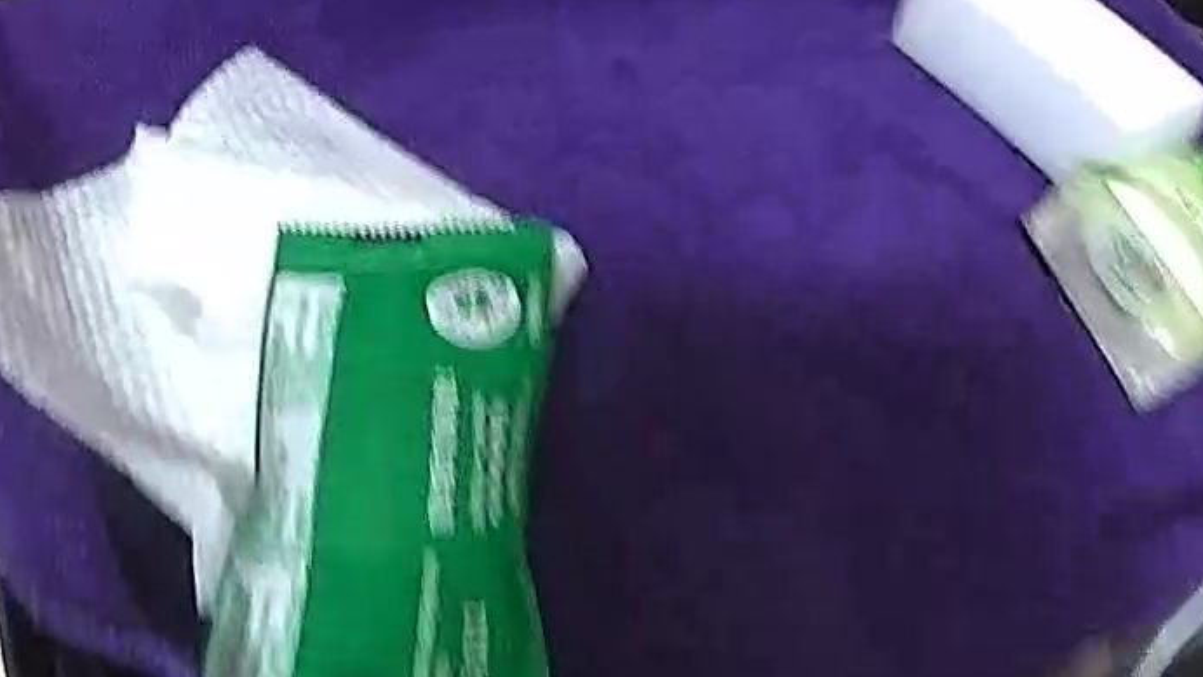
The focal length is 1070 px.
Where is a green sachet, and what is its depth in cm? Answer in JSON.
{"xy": [404, 507], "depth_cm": 17.3}
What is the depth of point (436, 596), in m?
0.163
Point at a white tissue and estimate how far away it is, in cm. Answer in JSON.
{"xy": [195, 228], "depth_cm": 19.7}
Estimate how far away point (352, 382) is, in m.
0.186
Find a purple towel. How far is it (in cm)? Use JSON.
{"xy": [770, 333], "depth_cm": 21.6}
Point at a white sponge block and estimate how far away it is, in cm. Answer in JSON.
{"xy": [1048, 54], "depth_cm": 23.4}
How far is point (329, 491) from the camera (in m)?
0.174
